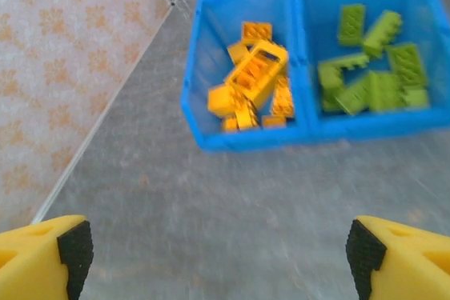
* **the lime green lego located at (x=351, y=26) forward distance from tips along the gripper's pointing direction:** 40cm
* **tool tip to the green brick located at (x=404, y=58) along axis:** 33cm
* **end effector lateral offset to the lime green lego located at (x=351, y=26):** right 20cm
